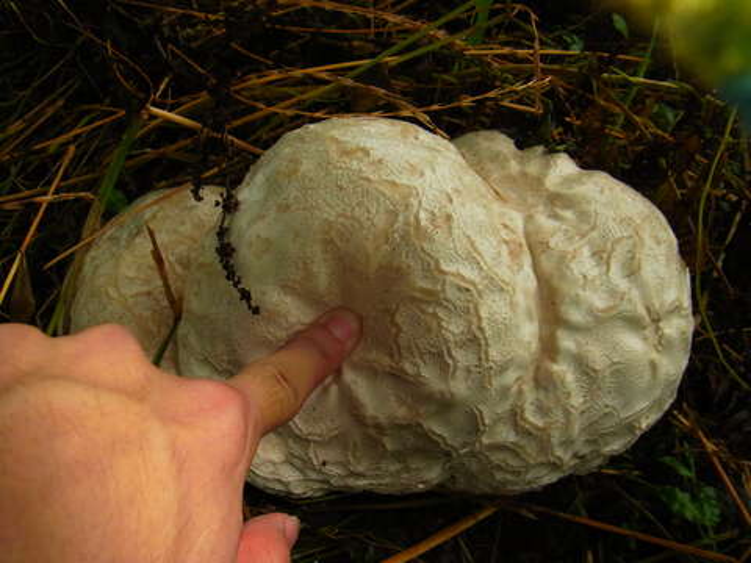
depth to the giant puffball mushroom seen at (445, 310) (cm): 49.6
